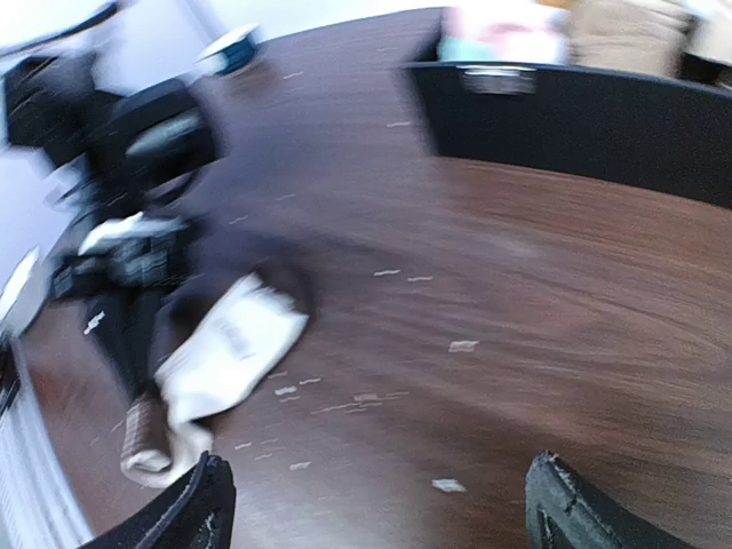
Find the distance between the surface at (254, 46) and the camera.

0.543 metres

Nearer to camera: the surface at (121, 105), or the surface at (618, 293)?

the surface at (618, 293)

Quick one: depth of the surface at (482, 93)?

0.206 metres

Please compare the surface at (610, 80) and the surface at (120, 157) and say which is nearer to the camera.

the surface at (610, 80)

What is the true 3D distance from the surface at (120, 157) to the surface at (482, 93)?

0.244 metres

